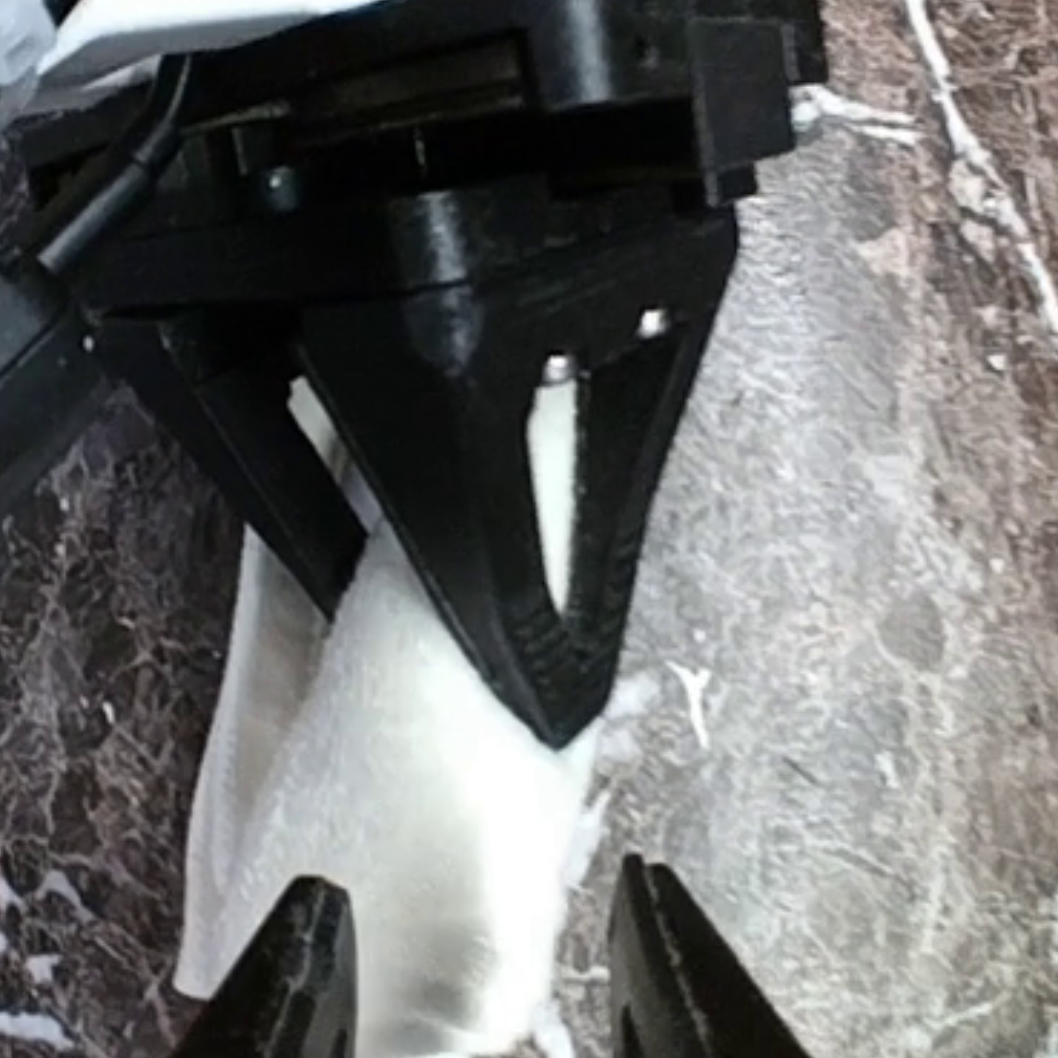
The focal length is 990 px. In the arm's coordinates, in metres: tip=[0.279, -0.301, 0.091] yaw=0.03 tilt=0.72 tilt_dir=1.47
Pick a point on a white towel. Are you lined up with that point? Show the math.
White towel: pixel (365, 766)
Where the gripper would land if lowered straight down: (455, 861)
Gap right in the picture ≈ -0.012 m
Gap up in the picture ≈ 0.013 m
Picture right, in the arm's axes = (cos(yaw), sin(yaw)) = (cos(0.03), sin(0.03)) = (1.000, 0.030)
Picture up, in the arm's axes = (-sin(yaw), cos(yaw)) = (-0.030, 1.000)
Move = gap right × picture right + gap up × picture up = -0.012 × (1.000, 0.030) + 0.013 × (-0.030, 1.000) = (-0.012, 0.013) m
Goal = tip + move = (0.279, -0.301) + (-0.012, 0.013) = (0.267, -0.288) m
Length of the move = √((-0.012)² + 0.013²) = 0.018 m
Lined up (within 0.02 m)? 0.018 < 0.02, so yes
